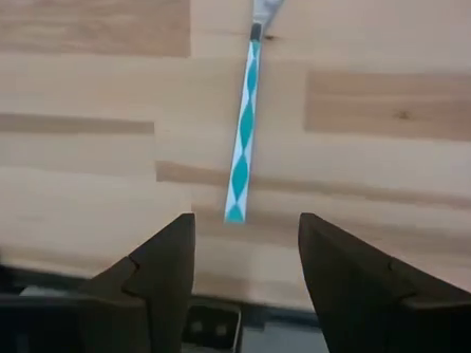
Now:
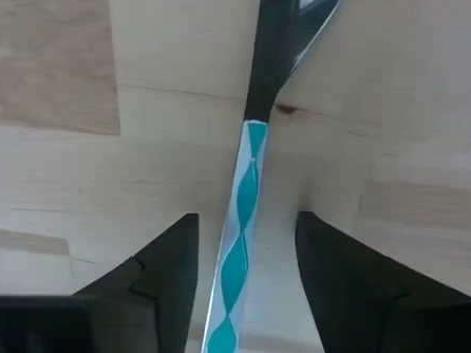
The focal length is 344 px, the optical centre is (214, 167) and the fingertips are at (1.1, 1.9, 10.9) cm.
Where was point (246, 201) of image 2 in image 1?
[252, 78]
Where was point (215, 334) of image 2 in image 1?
[237, 164]
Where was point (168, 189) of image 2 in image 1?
[213, 87]
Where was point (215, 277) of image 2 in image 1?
[238, 131]
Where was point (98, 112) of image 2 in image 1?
[179, 45]
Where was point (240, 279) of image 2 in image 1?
[249, 129]
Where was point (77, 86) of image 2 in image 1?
[170, 33]
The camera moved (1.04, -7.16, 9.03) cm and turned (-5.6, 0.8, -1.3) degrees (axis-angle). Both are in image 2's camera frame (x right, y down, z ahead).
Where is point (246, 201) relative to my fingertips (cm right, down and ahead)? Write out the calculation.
Same point in image 1: (252, 78)
Lens distortion: small
Without the rotation = (252, 78) rotated by (5.6, -0.8, 1.3) degrees = (251, 42)
Shift in y = 42 - 201 = -159 px
Pixels from centre = 42 - 167 = -125 px
Depth = (focal length * move down - pixels from centre * move ahead) / shift = (344 * (-7.16) - (-125) * 9.03) / (-159) = (-2463.04 - (-1128.75)) / (-159) = -1334.29 / (-159) = 8.4 cm
Right of the camera = (x - centre x) * depth / focal length = (246 - 214) * 8.4 / 344 = 0.8 cm
Down from the camera = (y - centre y) * depth / focal length = (201 - 167) * 8.4 / 344 = 0.8 cm
From the fingertips = (right, down, depth) - fingertips = (0.8, 0.8, 8.4) - (1.1, 1.9, 10.9) = (-0.3, -1.1, -2.5) cm
Between the fingers? no
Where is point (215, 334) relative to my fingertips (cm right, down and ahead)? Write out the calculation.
Same point in image 1: (237, 164)
Lens distortion: small
Without the rotation = (237, 164) rotated by (5.6, -0.8, 1.3) degrees = (233, 131)
Shift in y = 131 - 334 = -203 px
Pixels from centre = 131 - 167 = -36 px
Depth = (focal length * move down - pixels from centre * move ahead) / shift = (344 * (-7.16) - (-36) * 9.03) / (-203) = (-2463.04 - (-325.08)) / (-203) = -2137.96 / (-203) = 10.5 cm
Right of the camera = (x - centre x) * depth / focal length = (215 - 214) * 10.5 / 344 = 0.0 cm
Down from the camera = (y - centre y) * depth / focal length = (334 - 167) * 10.5 / 344 = 5.1 cm
From the fingertips = (right, down, depth) - fingertips = (0.0, 5.1, 10.5) - (1.1, 1.9, 10.9) = (-1.1, 3.2, -0.4) cm
Between the fingers? no
